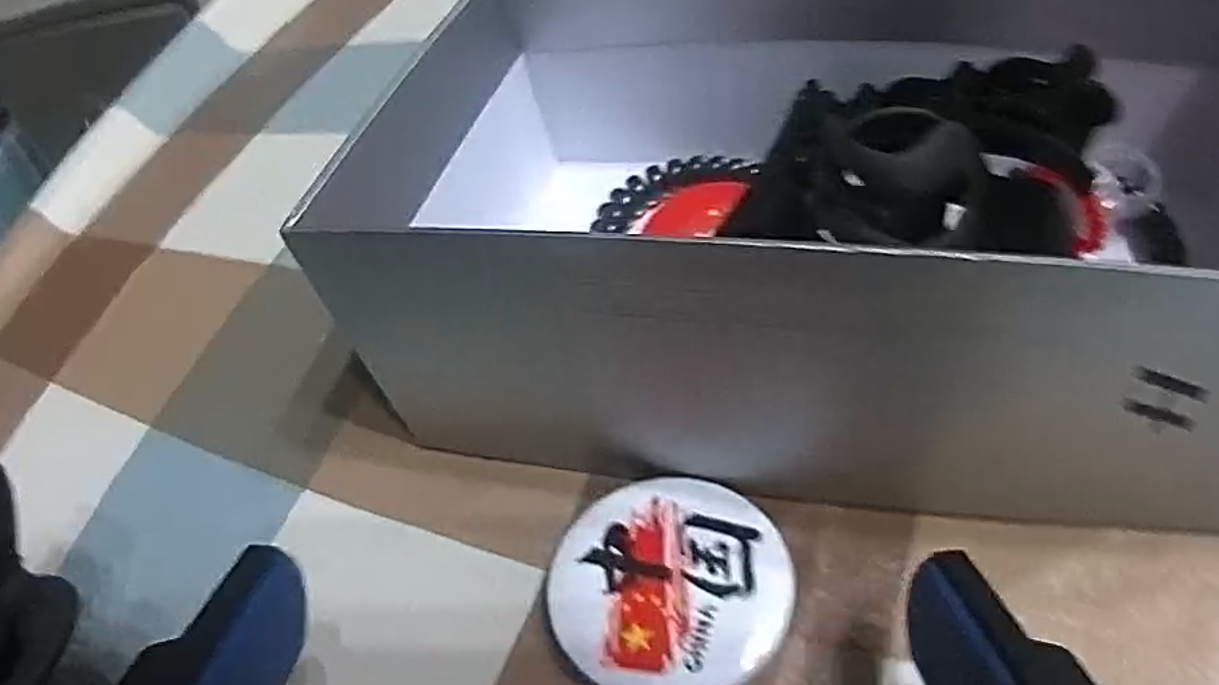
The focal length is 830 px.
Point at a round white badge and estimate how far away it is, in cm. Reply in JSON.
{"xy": [668, 587], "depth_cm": 13.6}
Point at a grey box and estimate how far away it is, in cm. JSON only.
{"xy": [929, 381], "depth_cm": 11.2}
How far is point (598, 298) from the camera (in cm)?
11.9
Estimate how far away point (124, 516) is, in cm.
18.2
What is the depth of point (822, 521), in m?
0.144
